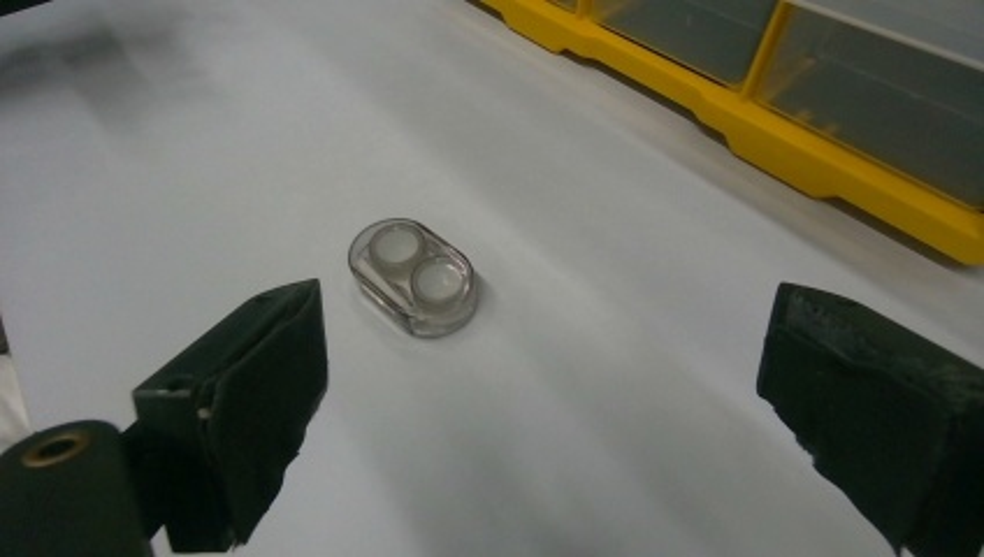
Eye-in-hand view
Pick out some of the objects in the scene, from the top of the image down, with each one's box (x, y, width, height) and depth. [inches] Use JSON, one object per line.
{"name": "yellow plastic organizer box", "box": [480, 0, 504, 265], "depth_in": 9.0}
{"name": "clear grey plastic case", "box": [348, 218, 130, 119], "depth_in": 8.6}

